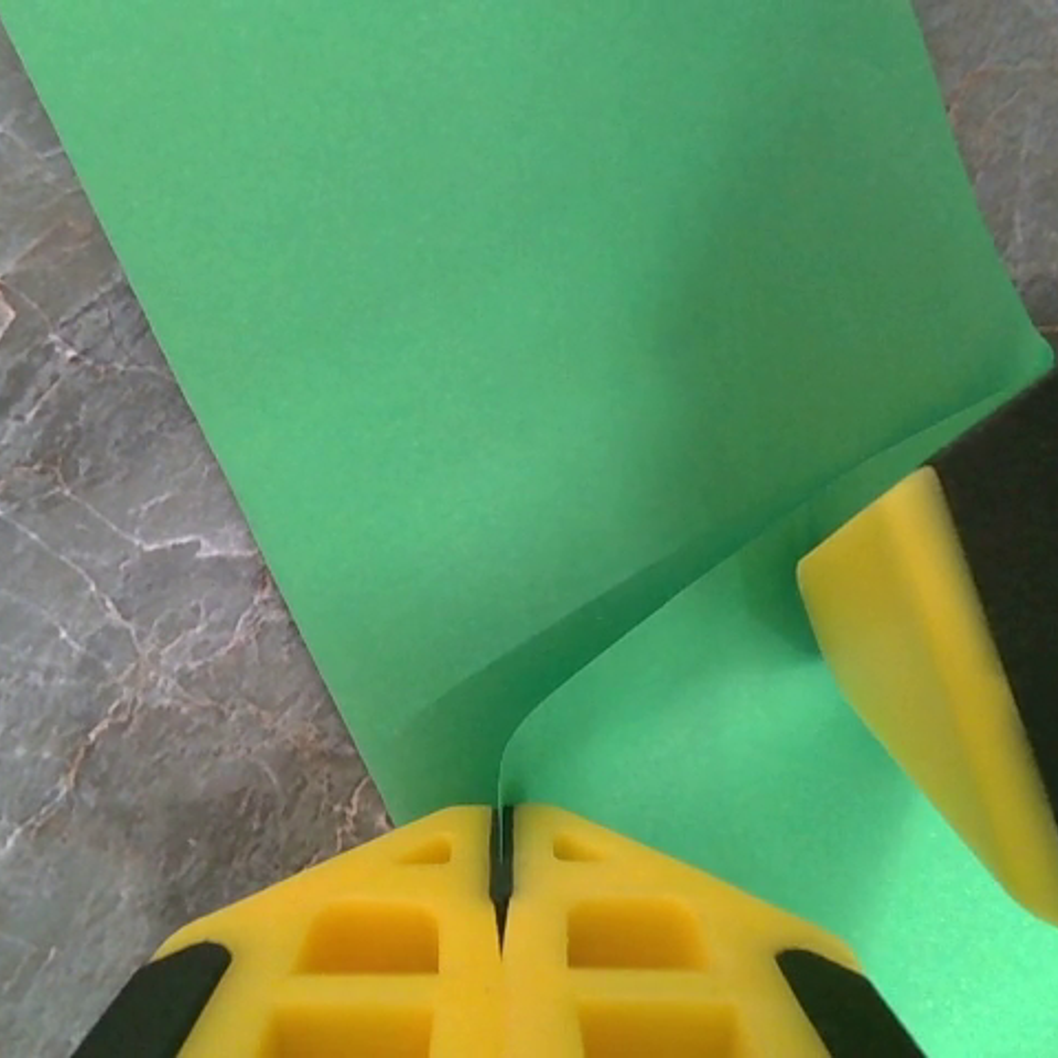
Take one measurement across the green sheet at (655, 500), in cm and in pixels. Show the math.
True span ≈ 9.4 cm
Edge pixels: (308, 637), (1042, 348)
Span in pixels = √((1042 - 308)² + (637 - 348)²) = 789 px
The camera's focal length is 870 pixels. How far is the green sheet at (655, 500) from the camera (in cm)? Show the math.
Distance = focal length · true span / span in pixels = 870 · 9.4 / 789 = 10.4 cm
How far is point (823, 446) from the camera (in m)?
0.101
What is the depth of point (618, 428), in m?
0.099
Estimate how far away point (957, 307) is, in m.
0.103
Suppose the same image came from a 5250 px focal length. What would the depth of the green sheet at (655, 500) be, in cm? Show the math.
Distance = focal length · true span / span in pixels = 5250 · 9.4 / 789 = 62.5 cm
